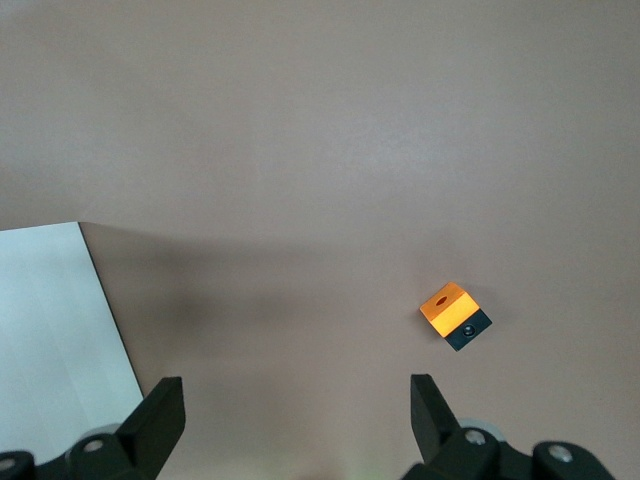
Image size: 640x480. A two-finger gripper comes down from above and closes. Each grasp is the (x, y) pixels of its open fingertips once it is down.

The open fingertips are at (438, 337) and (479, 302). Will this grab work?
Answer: Yes

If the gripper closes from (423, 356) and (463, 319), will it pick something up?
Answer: No

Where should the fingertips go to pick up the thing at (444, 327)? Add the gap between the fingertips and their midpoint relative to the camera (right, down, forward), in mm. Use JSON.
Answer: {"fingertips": [[433, 334], [477, 297]], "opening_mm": 90, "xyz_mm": [212, 119, 615]}

